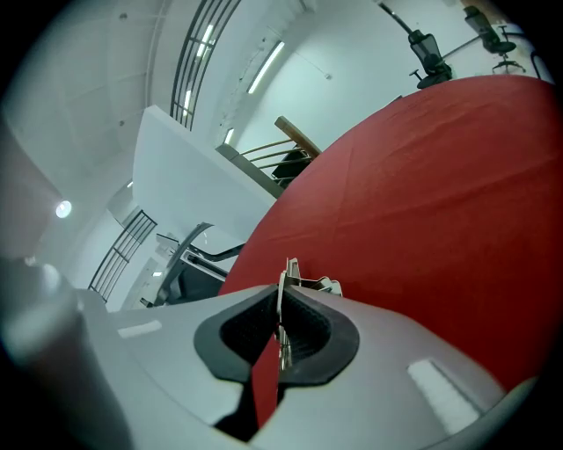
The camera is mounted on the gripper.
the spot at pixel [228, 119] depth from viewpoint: 2.62m.
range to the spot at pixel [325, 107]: 2.21m.
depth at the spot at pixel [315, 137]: 2.75m.
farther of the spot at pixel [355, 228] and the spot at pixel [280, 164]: The spot at pixel [280, 164].
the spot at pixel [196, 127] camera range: 2.22m.
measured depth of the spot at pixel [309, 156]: 2.05m.
